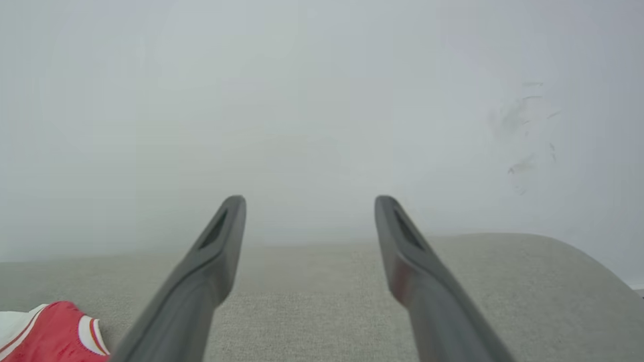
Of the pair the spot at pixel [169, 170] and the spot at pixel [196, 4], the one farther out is the spot at pixel [169, 170].
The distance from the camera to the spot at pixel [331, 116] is 58.2 centimeters.
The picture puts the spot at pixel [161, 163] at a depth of 62.8 centimeters.
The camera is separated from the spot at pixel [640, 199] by 61.5 centimeters.
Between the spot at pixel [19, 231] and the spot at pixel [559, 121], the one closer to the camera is the spot at pixel [559, 121].
